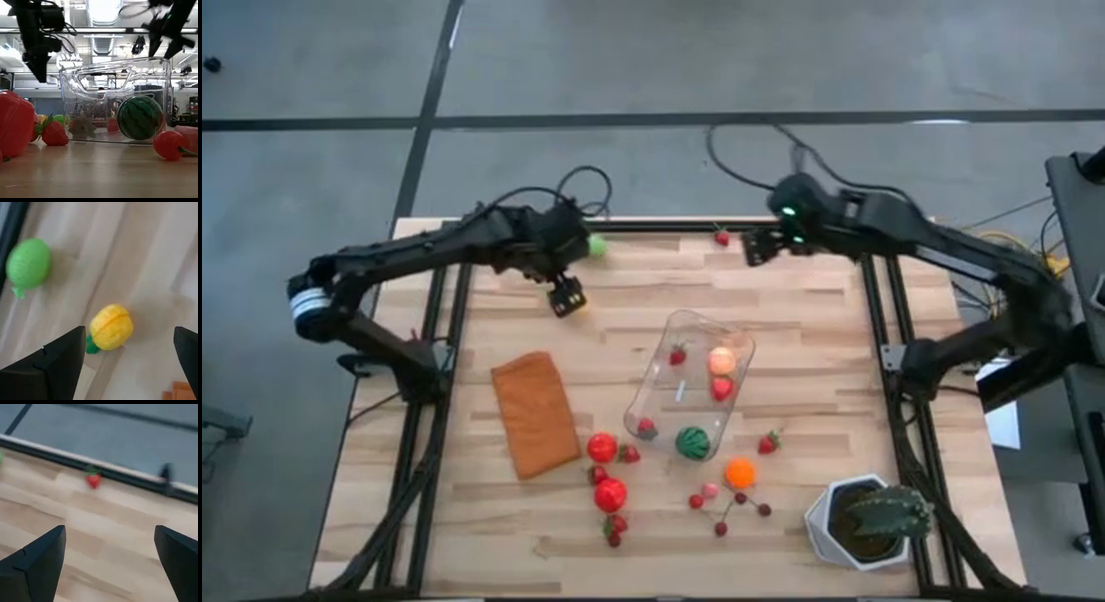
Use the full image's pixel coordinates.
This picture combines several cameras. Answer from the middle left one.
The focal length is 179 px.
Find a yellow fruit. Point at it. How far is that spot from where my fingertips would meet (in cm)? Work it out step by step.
Where the fingertips would meet: pixel (130, 333), depth ≈ 11.0 cm
Yellow fruit: pixel (110, 327), depth ≈ 20.5 cm
Forward = object depth − fingertip depth = 20.5 − 11.0 = 9.5 cm
Right of the fingertips ≈ -1.4 cm
Down from the fingertips ≈ 1.0 cm
Straight-line distance = √(forward² + right² + down²) = √(9.5² + (-1.4)² + 1.0²) = 9.7 cm
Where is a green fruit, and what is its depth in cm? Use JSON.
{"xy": [28, 265], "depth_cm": 21.7}
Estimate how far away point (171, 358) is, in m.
0.241
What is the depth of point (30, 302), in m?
0.271
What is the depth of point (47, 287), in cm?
26.3
